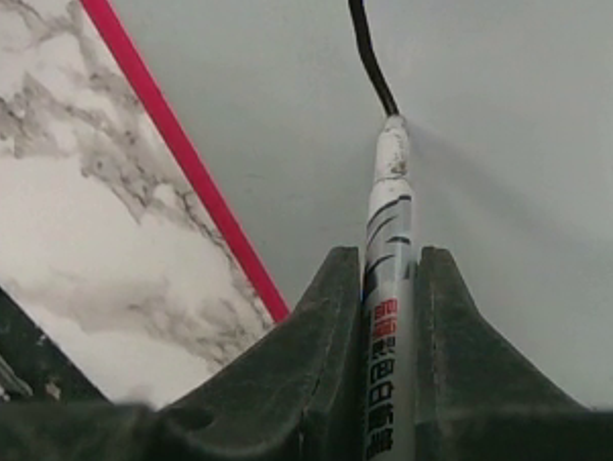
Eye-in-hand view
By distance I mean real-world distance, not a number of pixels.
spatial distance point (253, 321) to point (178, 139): 7 in
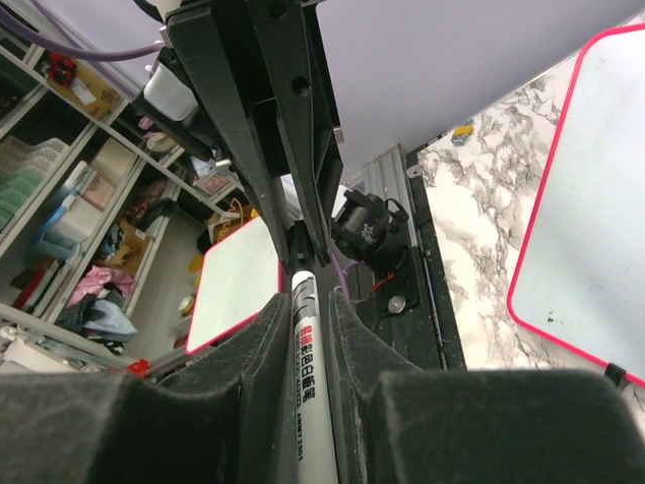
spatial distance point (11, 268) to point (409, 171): 79 in
